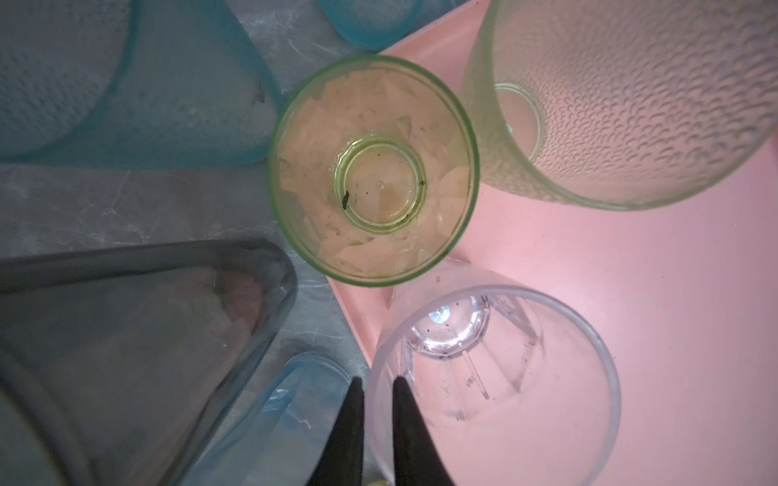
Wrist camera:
Question: In gripper-forward terms, how far away is the tray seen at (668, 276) from the tips? Reply in plain English.
Answer: Along the gripper's pointing direction, the tray lies ahead of the fingertips by 78 mm.

Question: Should the end effector go left or right so it's aligned with the tray? Reply in plain English.
Answer: To bring the tool in line with the tray, nudge it right.

